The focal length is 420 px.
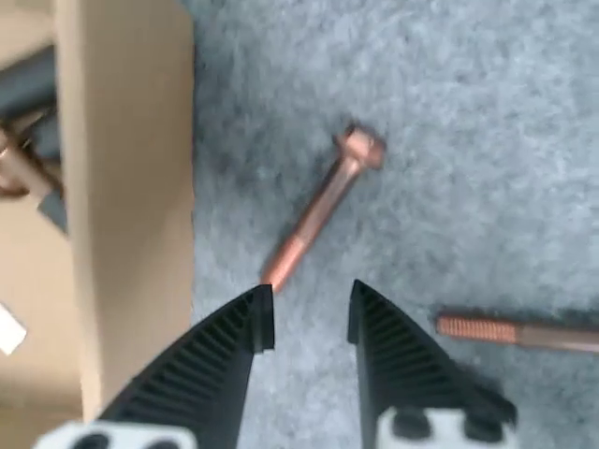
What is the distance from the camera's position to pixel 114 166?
0.114 m

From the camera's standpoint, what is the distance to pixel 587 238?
152 mm

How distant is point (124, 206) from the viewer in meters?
0.122

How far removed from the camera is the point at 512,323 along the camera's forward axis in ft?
0.524

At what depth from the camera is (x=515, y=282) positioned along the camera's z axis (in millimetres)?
160

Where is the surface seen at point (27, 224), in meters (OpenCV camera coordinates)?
(-0.122, 0.000, 0.191)

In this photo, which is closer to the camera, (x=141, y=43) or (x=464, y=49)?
(x=141, y=43)

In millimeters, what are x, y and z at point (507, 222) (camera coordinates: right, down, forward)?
(77, -1, 155)

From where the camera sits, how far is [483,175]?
0.153 metres

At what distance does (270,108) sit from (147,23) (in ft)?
0.173

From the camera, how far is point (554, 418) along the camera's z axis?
0.171 meters

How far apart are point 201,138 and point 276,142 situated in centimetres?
3.1

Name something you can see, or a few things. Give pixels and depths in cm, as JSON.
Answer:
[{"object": "carpet", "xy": [449, 112], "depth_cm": 15.0}, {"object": "bolt", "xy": [323, 210], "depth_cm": 15.6}]

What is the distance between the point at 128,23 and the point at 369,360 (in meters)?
0.105

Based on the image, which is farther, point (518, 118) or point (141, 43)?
point (518, 118)

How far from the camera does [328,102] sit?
15.6cm

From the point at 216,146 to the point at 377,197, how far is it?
0.067 m

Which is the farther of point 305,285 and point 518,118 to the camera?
point 305,285
